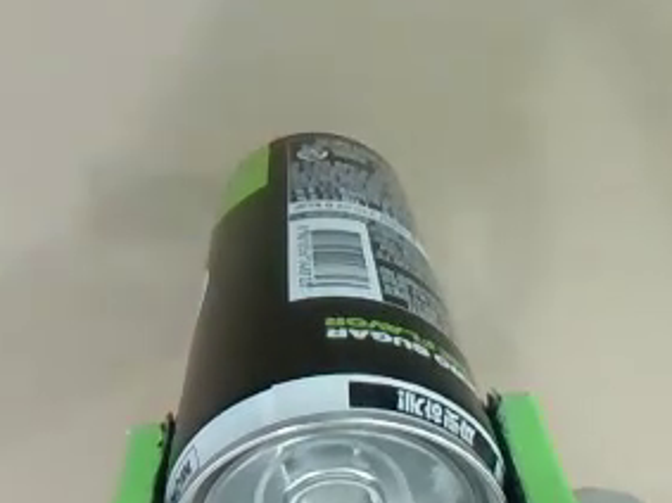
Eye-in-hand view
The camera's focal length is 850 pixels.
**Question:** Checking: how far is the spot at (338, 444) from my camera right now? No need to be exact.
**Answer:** 5 inches.

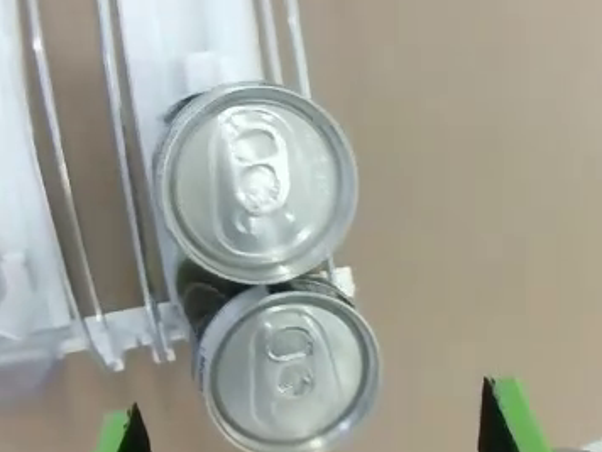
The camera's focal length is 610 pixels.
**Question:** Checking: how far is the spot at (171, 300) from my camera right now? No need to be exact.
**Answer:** 12 inches.

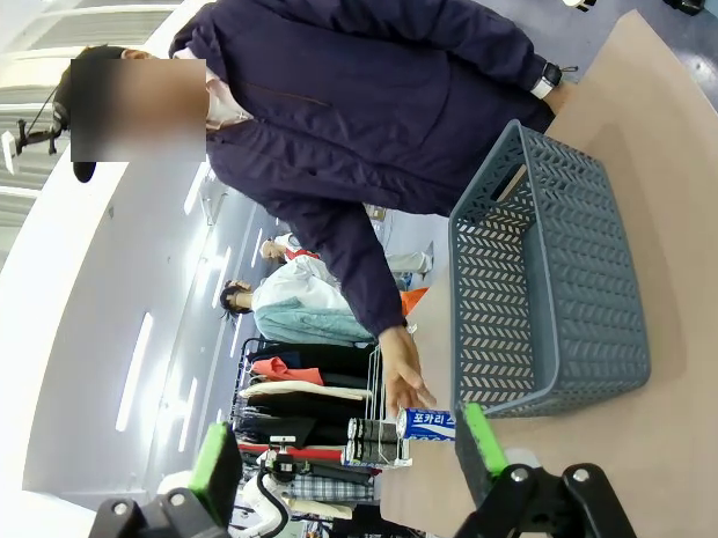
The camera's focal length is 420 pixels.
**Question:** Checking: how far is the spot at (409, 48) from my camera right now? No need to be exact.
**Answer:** 24 inches.

